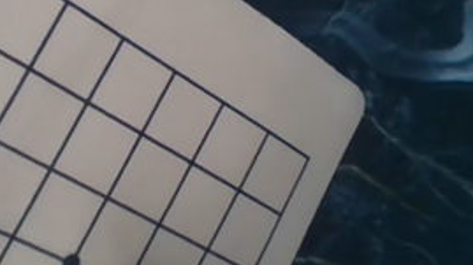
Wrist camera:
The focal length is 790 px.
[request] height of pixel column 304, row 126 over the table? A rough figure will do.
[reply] ~0 centimetres.
